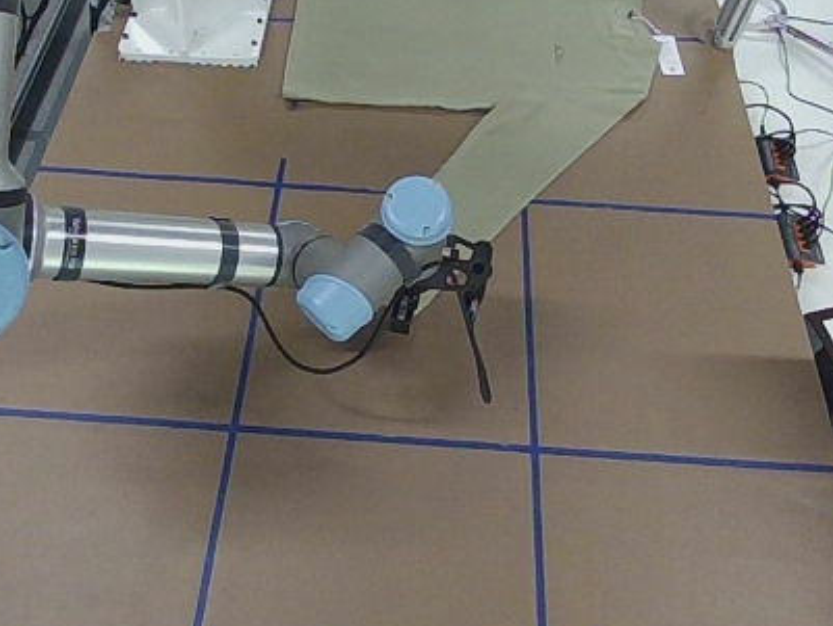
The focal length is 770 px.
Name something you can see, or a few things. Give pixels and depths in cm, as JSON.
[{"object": "white paper price tag", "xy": [669, 59], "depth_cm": 142.2}]
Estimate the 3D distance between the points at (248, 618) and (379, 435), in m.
0.264
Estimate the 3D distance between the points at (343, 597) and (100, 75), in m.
0.970
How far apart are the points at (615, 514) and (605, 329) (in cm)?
25.7
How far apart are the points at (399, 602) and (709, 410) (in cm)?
48.1
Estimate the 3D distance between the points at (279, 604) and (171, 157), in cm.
71.3
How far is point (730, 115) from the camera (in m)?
1.347
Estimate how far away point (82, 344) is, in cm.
108.9
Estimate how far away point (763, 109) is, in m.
1.462
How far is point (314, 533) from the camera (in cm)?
94.8
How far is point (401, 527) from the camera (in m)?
0.953
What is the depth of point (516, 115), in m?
1.337
